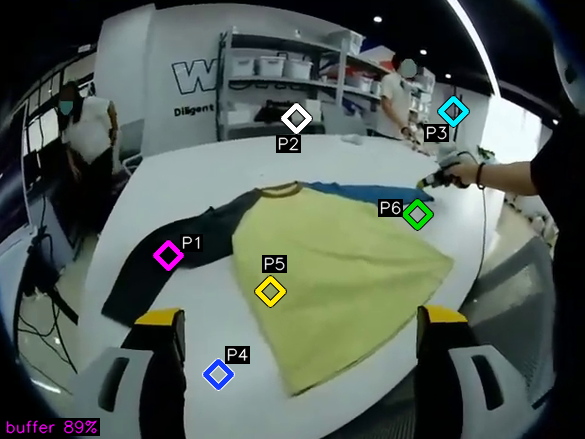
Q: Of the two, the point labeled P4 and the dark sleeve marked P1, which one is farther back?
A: The dark sleeve marked P1
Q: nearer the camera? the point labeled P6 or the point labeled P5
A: The point labeled P5
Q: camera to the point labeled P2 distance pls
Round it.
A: 228 centimetres
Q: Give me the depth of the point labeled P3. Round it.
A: 140 centimetres
